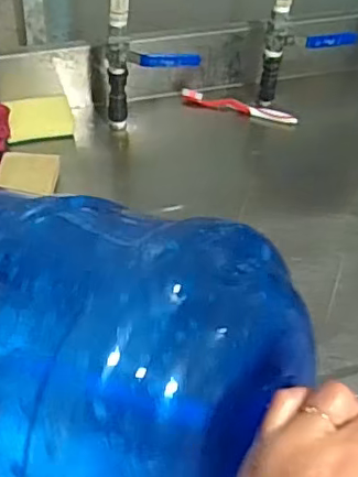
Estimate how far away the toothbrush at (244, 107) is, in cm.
100.8
